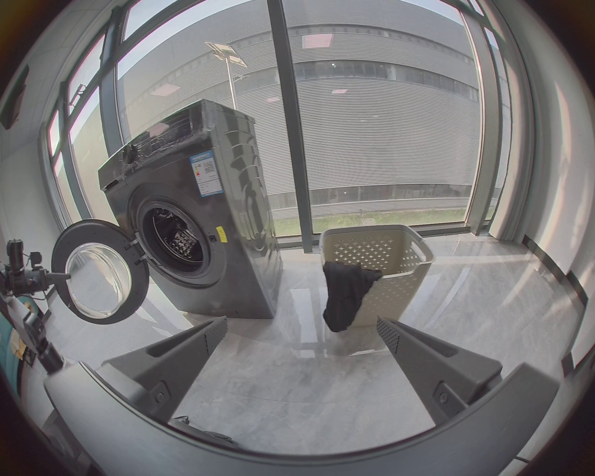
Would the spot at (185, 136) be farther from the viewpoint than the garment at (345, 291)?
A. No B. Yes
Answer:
A
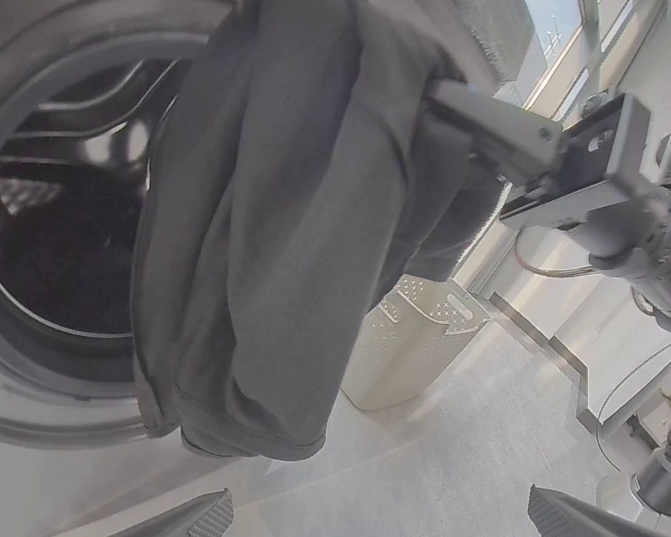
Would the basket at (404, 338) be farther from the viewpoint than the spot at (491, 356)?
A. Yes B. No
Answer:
B
